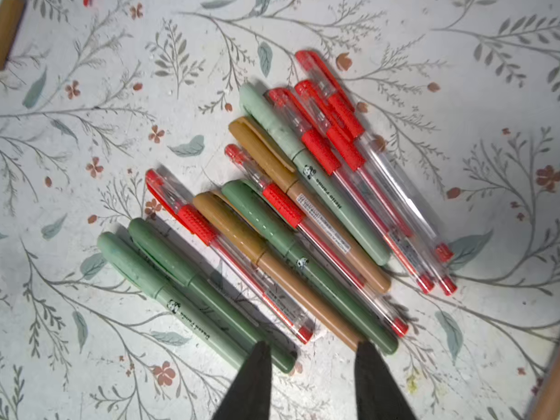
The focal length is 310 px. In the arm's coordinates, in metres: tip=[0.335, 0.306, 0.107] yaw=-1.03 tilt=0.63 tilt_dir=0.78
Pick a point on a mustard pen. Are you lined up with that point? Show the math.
Mustard pen: at (558, 368)
Going straight down, the gripper lands at: (344, 301)
Offset right in the image ≈ 0.110 m
Offset up in the image ≈ -0.027 m
Image right, in the arm's axes = (cos(yaw), sin(yaw)) = (cos(-1.03), sin(-1.03)) = (0.515, -0.857)
Image up, in the arm's axes = (-sin(yaw), cos(yaw)) = (0.857, 0.515)
Move = offset right × image right + offset up × image up = 0.110 × (0.515, -0.857) + (-0.027) × (0.857, 0.515) = (0.034, -0.108) m
Goal = tip + move = (0.335, 0.306) + (0.034, -0.108) = (0.369, 0.198) m
Distance to move = √(0.034² + (-0.108)²) = 0.113 m
Lined up (within 0.02 m)? 0.113 ≥ 0.02, so no
